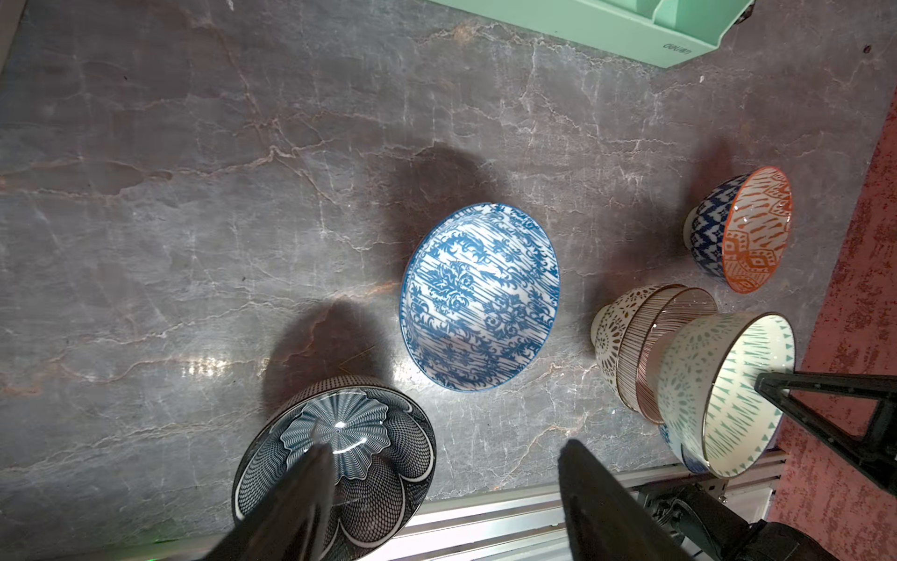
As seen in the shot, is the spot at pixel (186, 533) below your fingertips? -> Yep.
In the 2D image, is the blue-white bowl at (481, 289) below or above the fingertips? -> Above.
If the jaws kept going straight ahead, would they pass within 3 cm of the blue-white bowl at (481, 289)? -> Nope.
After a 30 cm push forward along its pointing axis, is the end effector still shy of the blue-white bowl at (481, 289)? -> Nope.
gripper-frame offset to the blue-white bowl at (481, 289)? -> Right 2.9 cm / down 3.4 cm / forward 16.0 cm.
